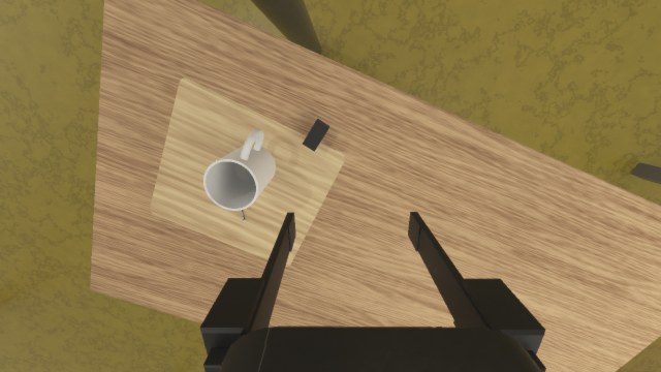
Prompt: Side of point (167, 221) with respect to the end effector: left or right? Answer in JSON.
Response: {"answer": "left"}

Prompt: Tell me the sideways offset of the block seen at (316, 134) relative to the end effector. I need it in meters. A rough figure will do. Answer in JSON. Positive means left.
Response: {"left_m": 0.04}

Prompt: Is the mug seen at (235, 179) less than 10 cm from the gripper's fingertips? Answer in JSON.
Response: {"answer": false}

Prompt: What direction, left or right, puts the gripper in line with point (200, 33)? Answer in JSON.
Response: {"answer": "left"}

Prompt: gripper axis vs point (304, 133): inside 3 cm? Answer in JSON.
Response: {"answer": false}

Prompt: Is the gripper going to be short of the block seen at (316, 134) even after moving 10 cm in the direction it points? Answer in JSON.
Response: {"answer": true}

